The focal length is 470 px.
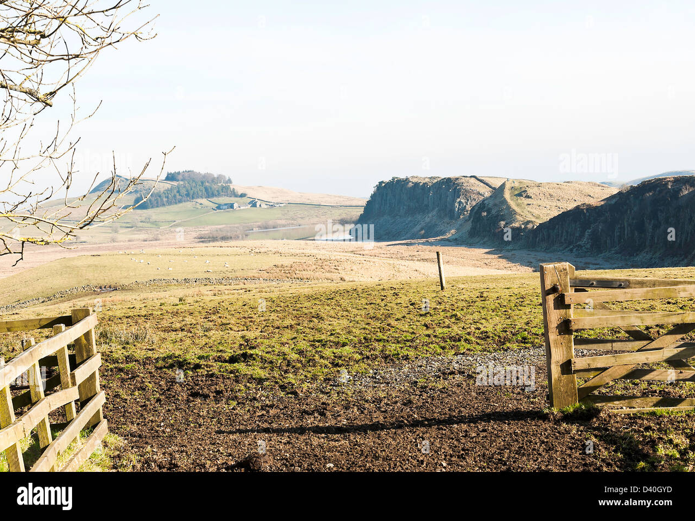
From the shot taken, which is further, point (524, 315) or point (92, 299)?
point (92, 299)

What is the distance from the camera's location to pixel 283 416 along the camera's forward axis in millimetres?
9694

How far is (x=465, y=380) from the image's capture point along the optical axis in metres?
11.4

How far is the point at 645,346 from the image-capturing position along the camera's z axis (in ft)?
26.5

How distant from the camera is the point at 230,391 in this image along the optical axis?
11.4 meters

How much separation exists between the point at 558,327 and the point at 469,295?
15.6 metres

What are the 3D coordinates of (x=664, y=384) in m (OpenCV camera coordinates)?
(6.37, 2.50, 9.55)

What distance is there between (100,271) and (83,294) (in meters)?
11.5

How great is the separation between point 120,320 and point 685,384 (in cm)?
2138

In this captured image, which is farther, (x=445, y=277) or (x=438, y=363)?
(x=445, y=277)

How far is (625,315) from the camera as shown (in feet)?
25.7

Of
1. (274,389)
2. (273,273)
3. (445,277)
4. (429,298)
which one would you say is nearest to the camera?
(274,389)

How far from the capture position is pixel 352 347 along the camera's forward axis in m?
15.0

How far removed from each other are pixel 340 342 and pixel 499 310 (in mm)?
7340

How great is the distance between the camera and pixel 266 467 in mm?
6723

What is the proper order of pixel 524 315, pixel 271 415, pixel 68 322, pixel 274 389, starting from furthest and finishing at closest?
pixel 524 315 → pixel 274 389 → pixel 271 415 → pixel 68 322

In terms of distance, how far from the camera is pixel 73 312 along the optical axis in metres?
7.46

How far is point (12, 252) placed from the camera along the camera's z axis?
5.92m

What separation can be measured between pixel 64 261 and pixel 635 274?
222ft

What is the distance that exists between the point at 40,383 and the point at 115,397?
596cm

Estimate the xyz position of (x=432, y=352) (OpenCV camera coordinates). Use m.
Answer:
(2.53, 2.75, 14.14)

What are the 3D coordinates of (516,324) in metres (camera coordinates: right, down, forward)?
(5.96, 2.26, 16.73)

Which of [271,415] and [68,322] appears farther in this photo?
[271,415]
